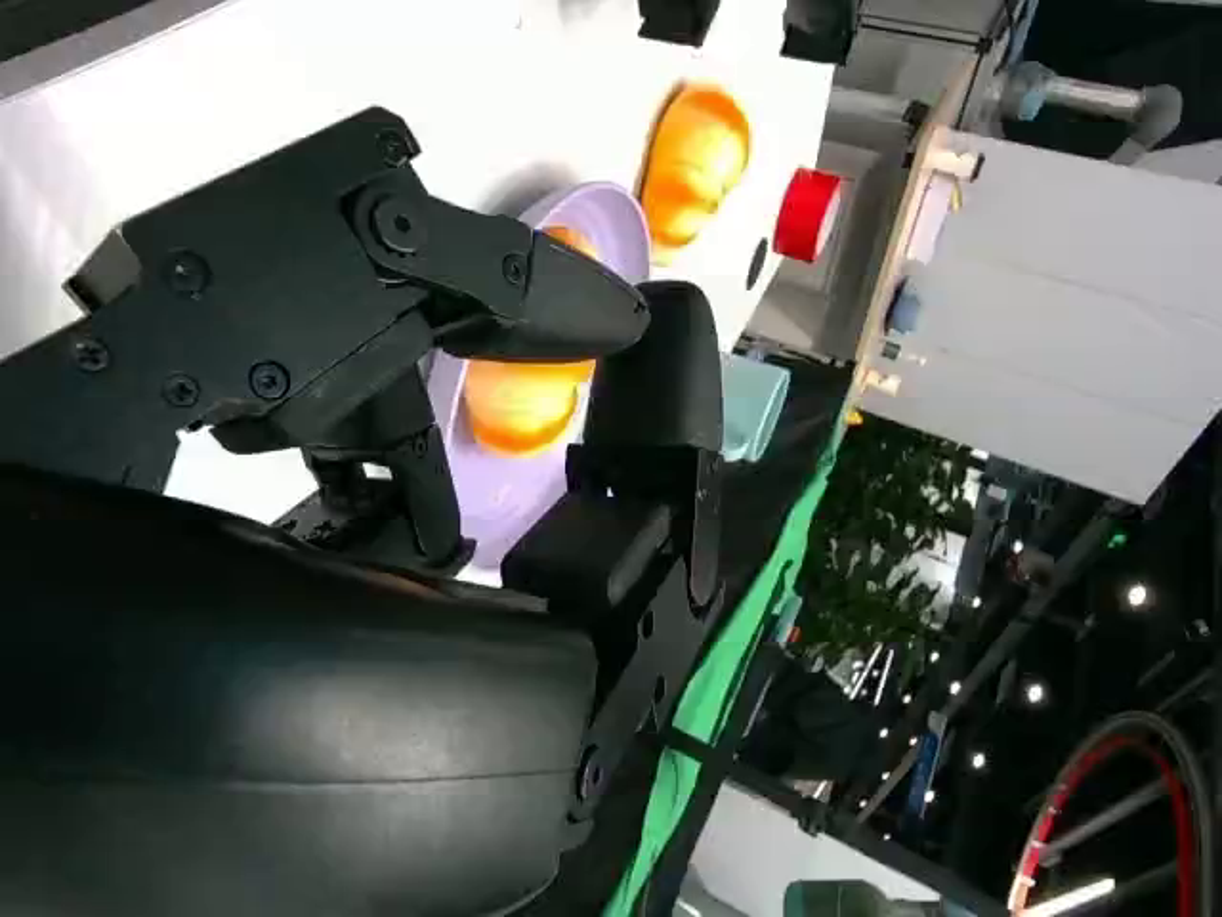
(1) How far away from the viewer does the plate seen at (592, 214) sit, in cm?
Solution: 36.1 cm.
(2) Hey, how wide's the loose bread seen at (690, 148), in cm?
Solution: 5.8 cm, roughly.
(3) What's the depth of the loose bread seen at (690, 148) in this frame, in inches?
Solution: I'd say 16.5 in.
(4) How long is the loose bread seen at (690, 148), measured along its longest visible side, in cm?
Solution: Maybe 9.7 cm.
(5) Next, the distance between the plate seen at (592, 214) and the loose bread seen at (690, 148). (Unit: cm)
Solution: Approximately 9.8 cm.
